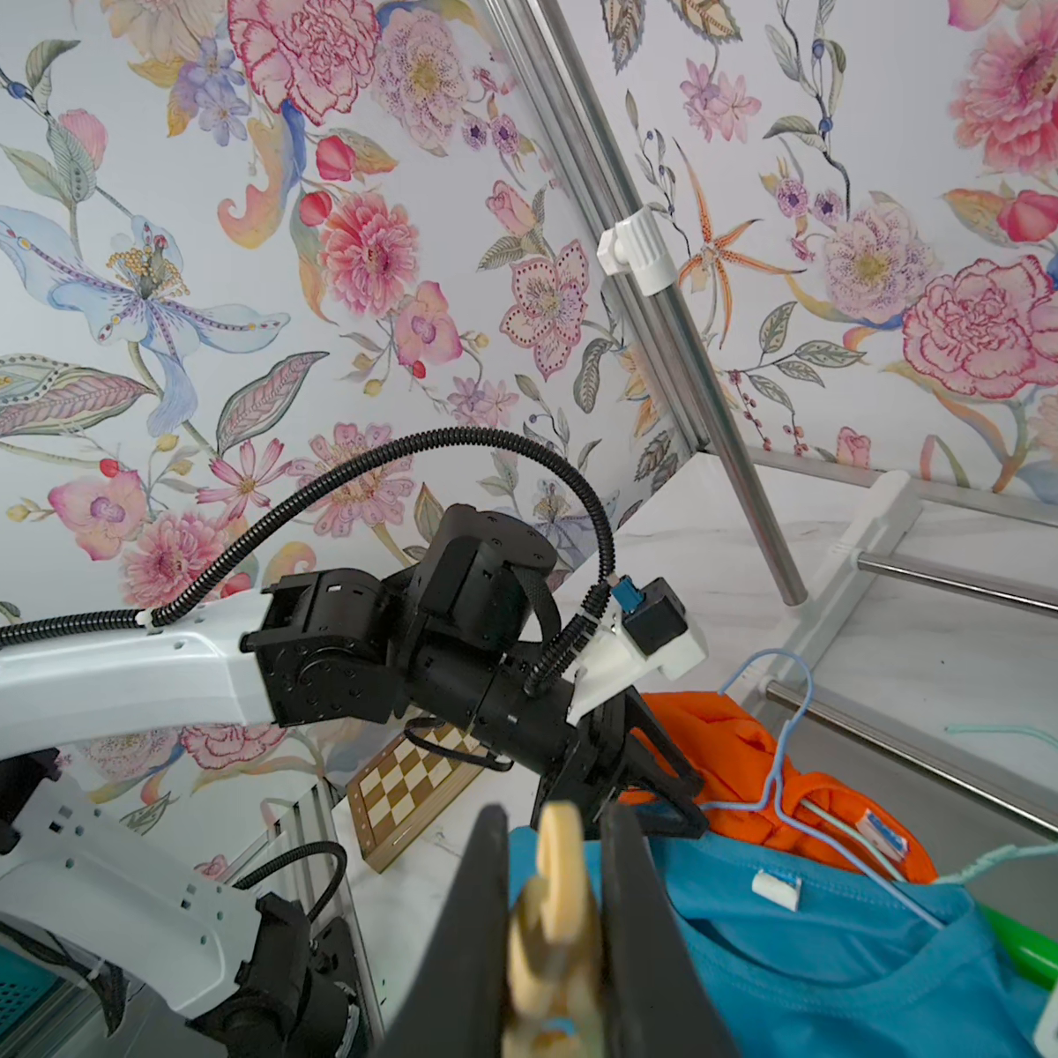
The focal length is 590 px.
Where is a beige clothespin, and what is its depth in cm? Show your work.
Location: (555, 957)
Edge pixels: (510, 930), (599, 930)
Span in the image = 599 − 510 = 89 px
Real span ≈ 1.1 cm
Distance = focal length × real span ÷ span in the image = 590 × 1.1 ÷ 89 = 7.3 cm
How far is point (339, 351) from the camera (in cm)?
72.4
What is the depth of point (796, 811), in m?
0.357
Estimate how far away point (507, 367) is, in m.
0.829
